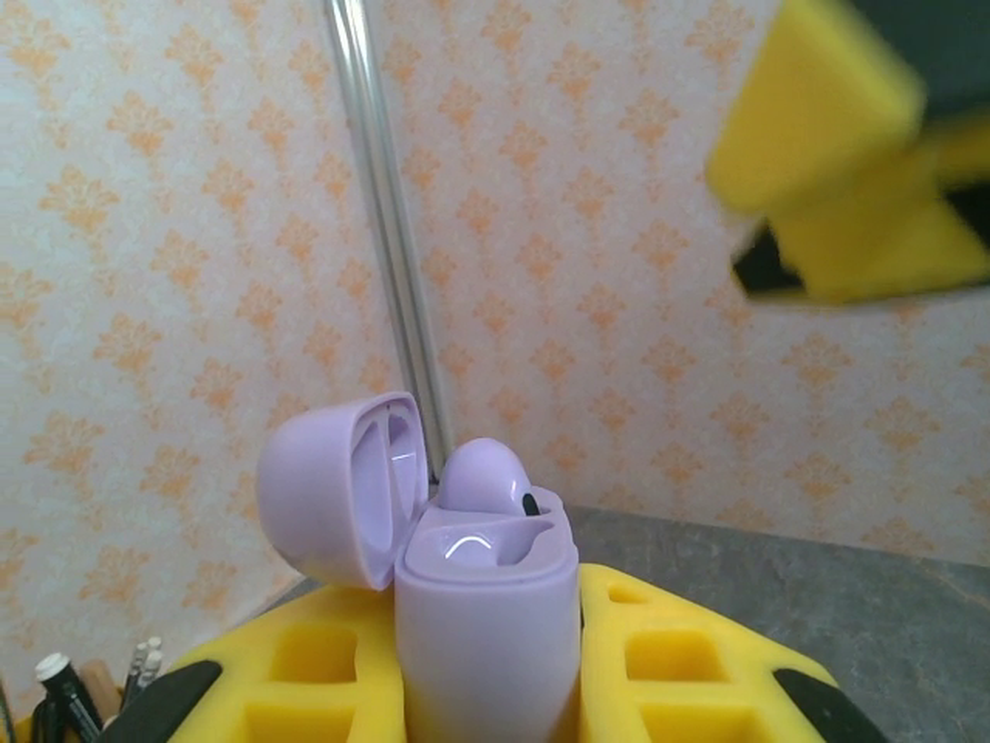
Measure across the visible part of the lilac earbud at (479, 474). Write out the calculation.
Real size: about 1.1 cm
Endpoints: (445, 472), (528, 478)
Size in the image = sqrt((528 - 445)^2 + (478 - 472)^2) = 83 px
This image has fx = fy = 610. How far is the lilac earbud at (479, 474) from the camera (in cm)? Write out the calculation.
Depth = focal length * real size / size in the image = 610 * 1.1 / 83 = 8.1 cm
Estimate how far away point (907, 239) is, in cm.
15.8
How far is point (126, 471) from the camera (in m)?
0.531
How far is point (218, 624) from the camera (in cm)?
60.5
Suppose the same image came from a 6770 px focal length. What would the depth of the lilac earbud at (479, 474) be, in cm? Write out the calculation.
Depth = focal length * real size / size in the image = 6770 * 1.1 / 83 = 89.7 cm
